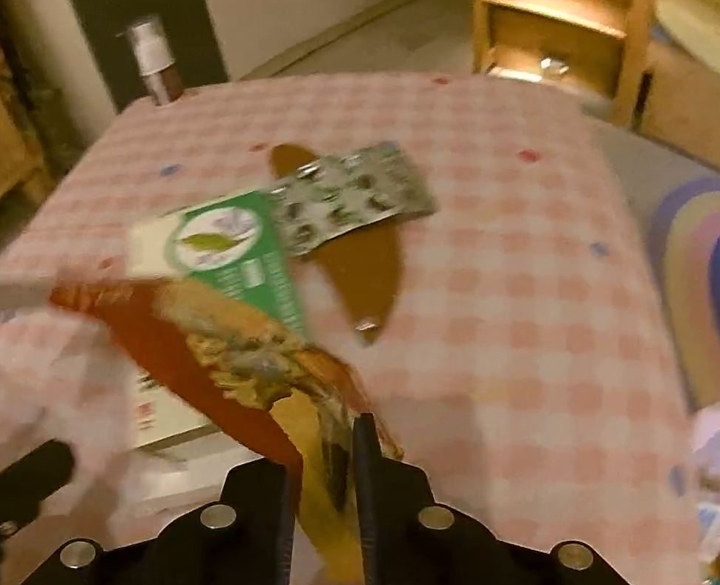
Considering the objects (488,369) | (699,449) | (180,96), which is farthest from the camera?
(180,96)

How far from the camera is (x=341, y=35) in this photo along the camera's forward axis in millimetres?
1587

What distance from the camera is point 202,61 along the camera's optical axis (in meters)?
1.129

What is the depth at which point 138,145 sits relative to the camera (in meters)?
0.359

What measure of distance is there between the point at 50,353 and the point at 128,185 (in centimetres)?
15.5

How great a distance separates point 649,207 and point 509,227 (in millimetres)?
852

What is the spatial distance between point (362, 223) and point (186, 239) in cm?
9.3

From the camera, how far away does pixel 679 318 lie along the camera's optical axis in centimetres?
68.4

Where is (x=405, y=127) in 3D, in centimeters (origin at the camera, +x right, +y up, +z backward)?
(3.5, 12.4, -32.5)

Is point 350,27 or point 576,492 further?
point 350,27

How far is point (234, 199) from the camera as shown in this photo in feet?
0.799

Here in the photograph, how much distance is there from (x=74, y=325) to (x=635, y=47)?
127.9cm

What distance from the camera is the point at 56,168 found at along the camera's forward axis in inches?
45.86

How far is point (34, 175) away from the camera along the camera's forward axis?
0.995 m

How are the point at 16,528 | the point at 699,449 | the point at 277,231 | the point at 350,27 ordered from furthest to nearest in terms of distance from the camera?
the point at 350,27, the point at 699,449, the point at 277,231, the point at 16,528

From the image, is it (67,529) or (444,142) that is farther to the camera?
(444,142)

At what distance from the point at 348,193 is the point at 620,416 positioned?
179 millimetres

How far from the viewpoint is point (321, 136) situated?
0.326 metres

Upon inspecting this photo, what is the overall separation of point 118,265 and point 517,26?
53.56 inches

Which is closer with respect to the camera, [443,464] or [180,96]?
[443,464]

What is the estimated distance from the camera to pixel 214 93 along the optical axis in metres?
0.404

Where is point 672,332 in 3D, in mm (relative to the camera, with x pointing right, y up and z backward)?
(554, -62, -669)

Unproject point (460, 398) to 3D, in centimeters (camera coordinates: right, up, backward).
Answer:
(4.3, -4.4, -18.6)
